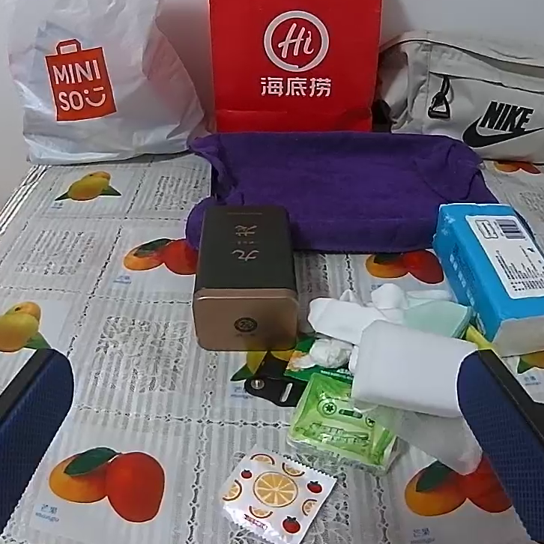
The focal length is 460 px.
When the white Miniso bag seen at <91, 54> is dragged toward the photo's centre, which side of it trails, left or right?
[1] left
[2] right
Answer: [1] left
Which side of the fruit-print sachet seen at <279, 496> is the white sponge block seen at <406, 369> not on, left or right?
[1] right
[2] left
Answer: [2] left
False or true: from the camera, it is false that the white sponge block seen at <406, 369> is right of the blue tissue pack seen at <503, 275>?
[1] true
[2] false
Answer: [1] true
In a y-up frame laid over the photo, is the y component of the offset vector from the white sponge block seen at <406, 369> toward the fruit-print sachet seen at <279, 496> positive or negative?
[1] positive
[2] negative
Answer: [2] negative
